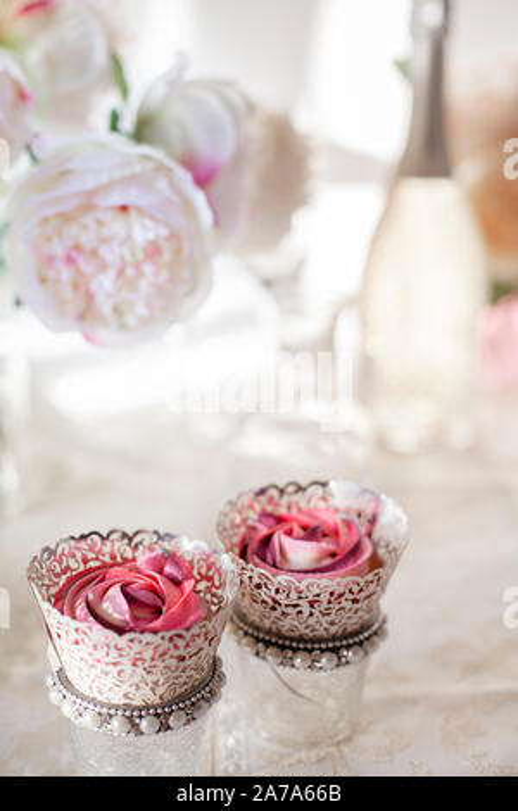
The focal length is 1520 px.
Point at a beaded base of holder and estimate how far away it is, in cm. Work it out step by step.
Position in the image: (132, 713)
Edges: (52, 703), (218, 699)
Size in the image = sqrt((218 - 52)^2 + (703 - 699)^2) = 166 px
True size ≈ 6.7 cm
Depth = focal length * true size / size in the image = 1520 * 6.7 / 166 = 61.3 cm
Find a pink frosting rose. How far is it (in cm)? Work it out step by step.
Position in the image: (133, 596)
Edges: (56, 597), (199, 596)
Size in the image = sqrt((199 - 56)^2 + (597 - 596)^2) = 143 px
True size ≈ 5.8 cm
Depth = focal length * true size / size in the image = 1520 * 5.8 / 143 = 61.7 cm
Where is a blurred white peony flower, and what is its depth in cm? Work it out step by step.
Position in the image: (109, 240)
Edges: (14, 192), (208, 290)
Size in the image = sqrt((208 - 14)^2 + (290 - 192)^2) = 217 px
True size ≈ 10.0 cm
Depth = focal length * true size / size in the image = 1520 * 10.0 / 217 = 70.0 cm
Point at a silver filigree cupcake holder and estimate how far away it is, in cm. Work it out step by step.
Position in the image: (308, 620)
Edges: (290, 744), (328, 482)
Size in the image = sqrt((328 - 290)^2 + (744 - 482)^2) = 265 px
True size ≈ 11.5 cm
Depth = focal length * true size / size in the image = 1520 * 11.5 / 265 = 66.0 cm
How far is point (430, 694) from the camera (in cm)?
73.5
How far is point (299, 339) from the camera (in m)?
0.903
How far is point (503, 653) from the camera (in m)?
0.771
